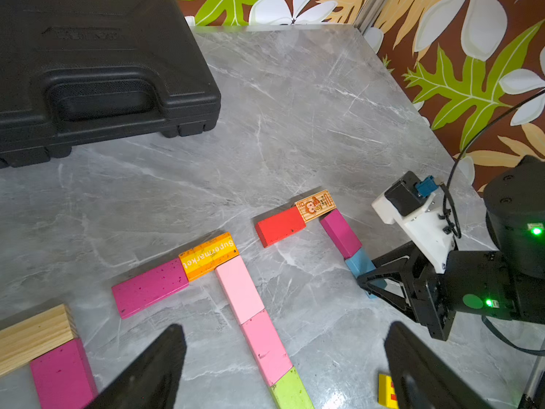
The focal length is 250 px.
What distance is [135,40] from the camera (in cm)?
27.8

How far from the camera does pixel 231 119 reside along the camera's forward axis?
0.36 meters

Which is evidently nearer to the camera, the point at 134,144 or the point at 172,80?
the point at 172,80

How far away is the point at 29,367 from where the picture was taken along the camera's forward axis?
20.7 cm

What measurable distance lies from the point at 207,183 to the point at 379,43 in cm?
61.7

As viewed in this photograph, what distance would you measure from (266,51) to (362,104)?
211mm

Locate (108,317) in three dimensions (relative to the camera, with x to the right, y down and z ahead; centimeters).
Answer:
(-14.8, 9.6, 23.4)

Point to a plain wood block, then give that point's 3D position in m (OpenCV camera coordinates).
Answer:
[17, 345], at (-0.193, 0.100, 0.199)

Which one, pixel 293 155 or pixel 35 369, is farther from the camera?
pixel 293 155

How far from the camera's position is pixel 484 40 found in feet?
1.51

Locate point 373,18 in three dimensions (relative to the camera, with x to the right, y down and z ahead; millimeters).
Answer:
(265, -455, 618)

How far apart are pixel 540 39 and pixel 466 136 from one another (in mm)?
189

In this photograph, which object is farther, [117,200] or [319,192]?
[319,192]

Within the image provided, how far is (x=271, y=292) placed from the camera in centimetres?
29.0

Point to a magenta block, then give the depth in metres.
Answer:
(150, 287), 0.240 metres

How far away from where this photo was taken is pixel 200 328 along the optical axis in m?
0.25

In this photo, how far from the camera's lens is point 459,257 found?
0.777 ft

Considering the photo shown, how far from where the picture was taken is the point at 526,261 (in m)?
0.17

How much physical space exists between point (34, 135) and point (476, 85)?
2.351ft
